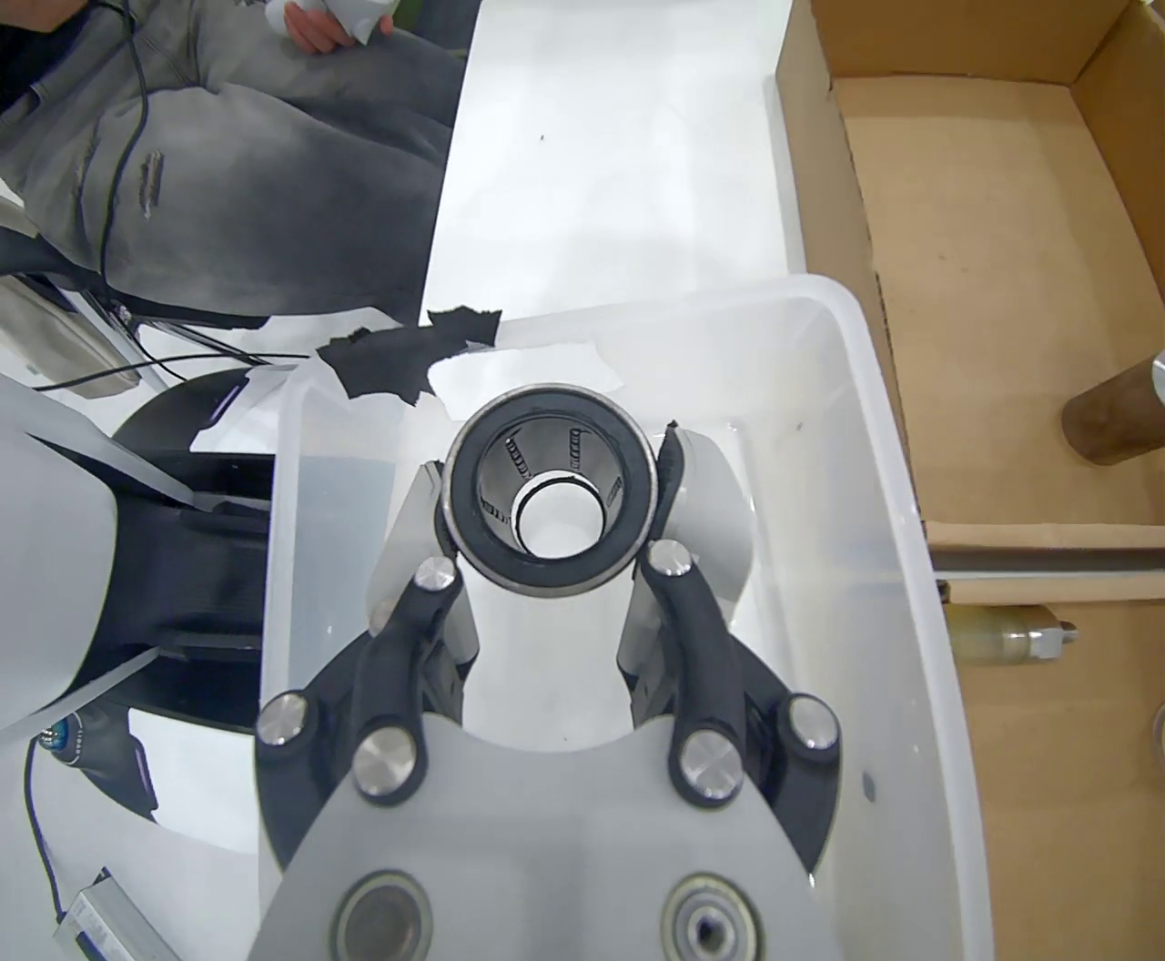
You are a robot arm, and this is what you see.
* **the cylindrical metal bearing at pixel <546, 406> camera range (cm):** 10.8
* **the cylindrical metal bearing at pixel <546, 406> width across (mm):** 50
